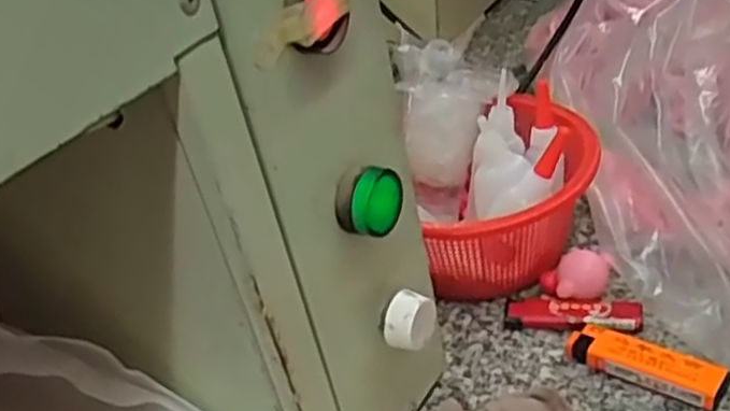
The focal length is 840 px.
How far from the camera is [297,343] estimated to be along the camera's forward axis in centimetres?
32.3

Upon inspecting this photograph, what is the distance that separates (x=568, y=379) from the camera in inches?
16.95

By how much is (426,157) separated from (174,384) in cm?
21.4

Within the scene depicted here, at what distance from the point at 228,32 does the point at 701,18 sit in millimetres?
432

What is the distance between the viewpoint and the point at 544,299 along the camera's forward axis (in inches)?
18.79

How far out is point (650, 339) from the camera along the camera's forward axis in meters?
0.444

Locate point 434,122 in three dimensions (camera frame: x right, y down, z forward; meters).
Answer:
(0.042, -0.050, 0.501)

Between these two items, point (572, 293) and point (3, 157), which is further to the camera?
point (572, 293)

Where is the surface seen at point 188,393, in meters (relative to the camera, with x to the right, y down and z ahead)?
(-0.077, 0.082, 0.369)

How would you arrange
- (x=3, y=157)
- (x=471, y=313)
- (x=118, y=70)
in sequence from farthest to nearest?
(x=471, y=313), (x=118, y=70), (x=3, y=157)

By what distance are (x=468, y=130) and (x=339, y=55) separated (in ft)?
0.689

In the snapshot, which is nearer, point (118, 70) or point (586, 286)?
point (118, 70)

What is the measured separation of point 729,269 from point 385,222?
0.212 metres

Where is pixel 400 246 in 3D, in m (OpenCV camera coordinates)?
(0.016, 0.019, 0.374)

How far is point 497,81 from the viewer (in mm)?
507

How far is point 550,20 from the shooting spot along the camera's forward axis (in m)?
0.672

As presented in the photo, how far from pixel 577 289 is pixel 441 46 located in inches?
6.99

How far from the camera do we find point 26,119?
0.210m

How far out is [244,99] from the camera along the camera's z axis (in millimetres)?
277

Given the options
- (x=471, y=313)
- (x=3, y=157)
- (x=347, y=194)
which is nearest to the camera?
(x=3, y=157)

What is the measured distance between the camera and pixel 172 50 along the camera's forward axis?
0.804ft

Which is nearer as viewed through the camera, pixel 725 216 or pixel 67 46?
pixel 67 46
